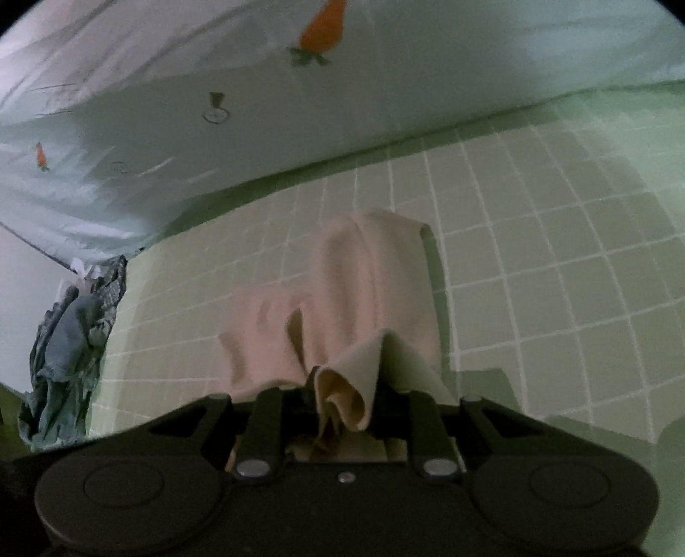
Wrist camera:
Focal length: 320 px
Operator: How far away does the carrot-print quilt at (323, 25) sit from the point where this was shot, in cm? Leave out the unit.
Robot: 17.1
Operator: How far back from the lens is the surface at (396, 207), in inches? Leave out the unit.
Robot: 9.3
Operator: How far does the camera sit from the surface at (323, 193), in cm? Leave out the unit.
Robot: 29.2
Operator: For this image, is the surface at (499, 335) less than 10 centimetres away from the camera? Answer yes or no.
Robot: no
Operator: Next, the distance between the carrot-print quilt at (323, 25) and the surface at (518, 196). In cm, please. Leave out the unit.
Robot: 18.8
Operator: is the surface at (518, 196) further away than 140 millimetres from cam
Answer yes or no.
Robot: yes
